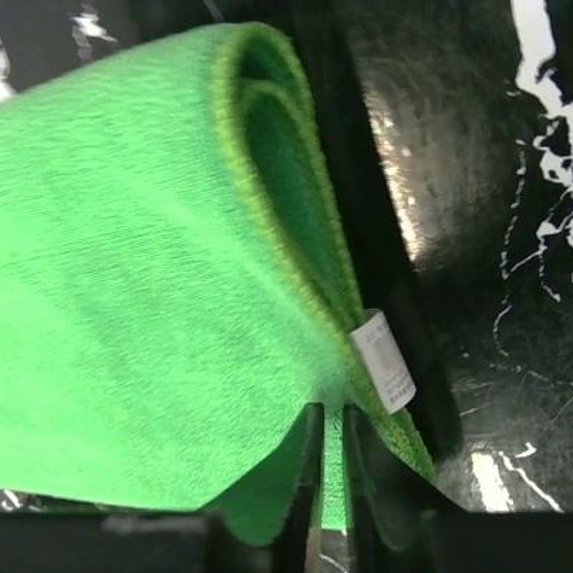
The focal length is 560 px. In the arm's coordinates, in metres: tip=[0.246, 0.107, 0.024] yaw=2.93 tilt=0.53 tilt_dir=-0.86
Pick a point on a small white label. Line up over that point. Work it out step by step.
Small white label: pixel (376, 343)
Spot straight below the gripper: (336, 412)
Error right in the picture ~ 0.010 m
Error up in the picture ~ 0.022 m
Picture right, in the arm's axes = (cos(yaw), sin(yaw)) = (cos(2.93), sin(2.93)) = (-0.978, 0.210)
Picture up, in the arm's axes = (-sin(yaw), cos(yaw)) = (-0.210, -0.978)
Move = error right * picture right + error up * picture up = 0.010 * (-0.978, 0.210) + 0.022 * (-0.210, -0.978) = (-0.014, -0.019) m
Target = tip + move = (0.246, 0.107) + (-0.014, -0.019) = (0.232, 0.088) m
Length of the move = sqrt((-0.014)**2 + (-0.019)**2) = 0.024 m
Lined up to begin with (within 0.02 m)? 0.024 >= 0.02, so no
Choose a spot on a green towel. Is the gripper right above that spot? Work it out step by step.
Green towel: pixel (120, 297)
Spot straight below the gripper: (336, 412)
Error right in the picture ~ -0.067 m
Error up in the picture ~ 0.022 m
Picture right, in the arm's axes = (cos(yaw), sin(yaw)) = (cos(2.93), sin(2.93)) = (-0.978, 0.210)
Picture up, in the arm's axes = (-sin(yaw), cos(yaw)) = (-0.210, -0.978)
Move = error right * picture right + error up * picture up = -0.067 * (-0.978, 0.210) + 0.022 * (-0.210, -0.978) = (0.061, -0.036) m
Target = tip + move = (0.246, 0.107) + (0.061, -0.036) = (0.307, 0.071) m
Length of the move = sqrt(0.061**2 + (-0.036)**2) = 0.071 m
Lined up (within 0.02 m)? 0.071 >= 0.02, so no
